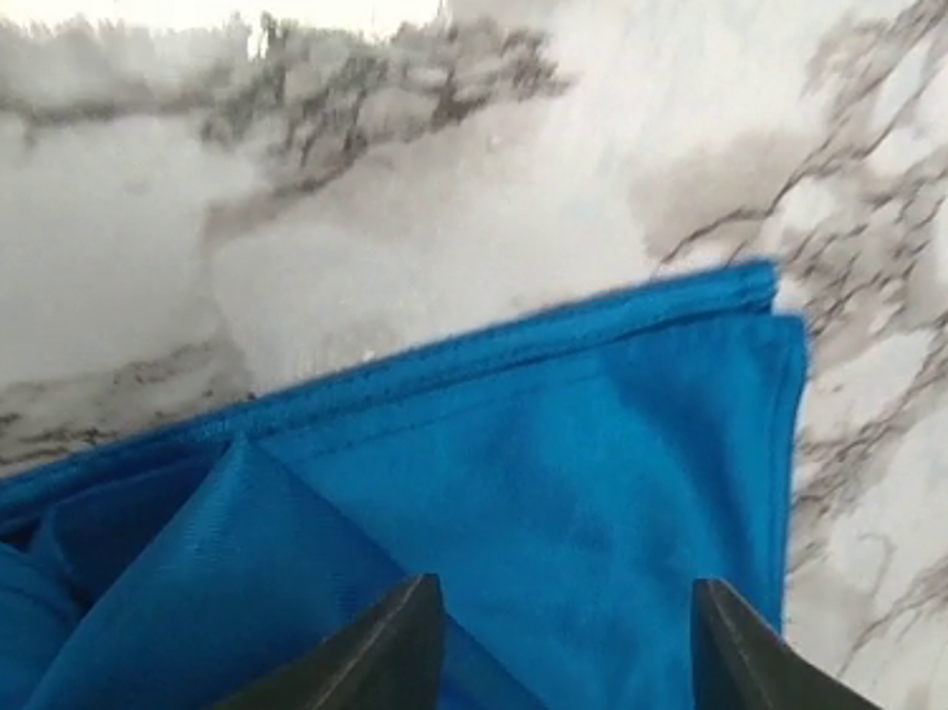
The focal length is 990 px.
end effector approach offset of the bright blue soft cloth napkin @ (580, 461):
2.3 in.
